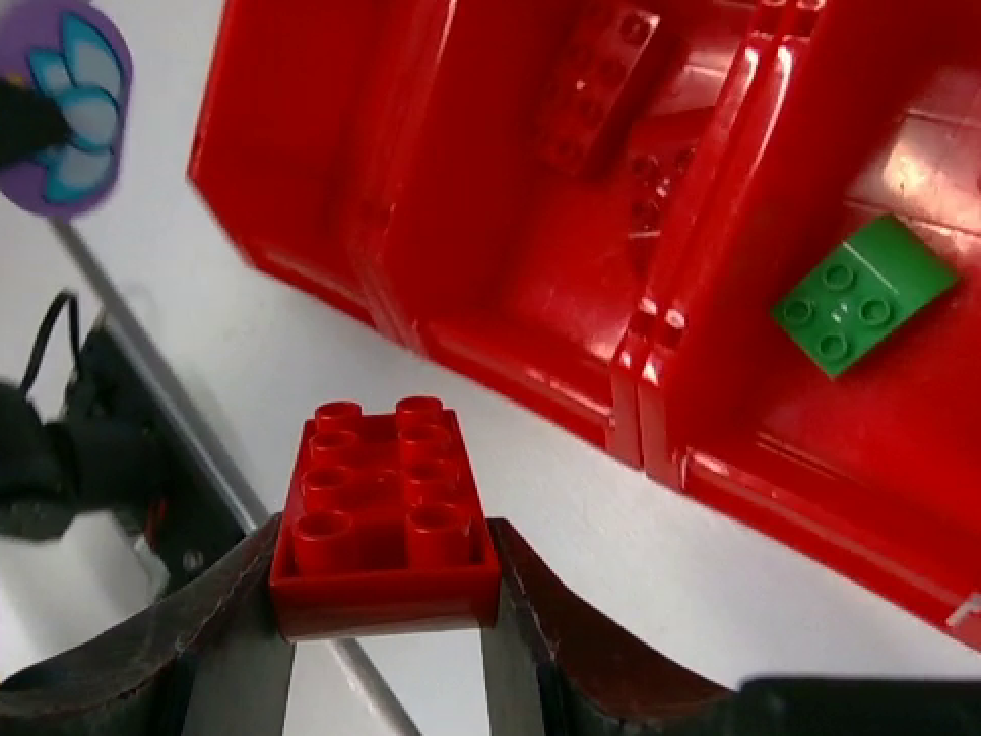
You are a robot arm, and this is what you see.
distance between the red lego at (x=598, y=78) and the tray at (x=344, y=173): 151mm
the green lego at (x=862, y=297) width, estimated: 32mm
the green lego at (x=862, y=297) camera distance: 252mm
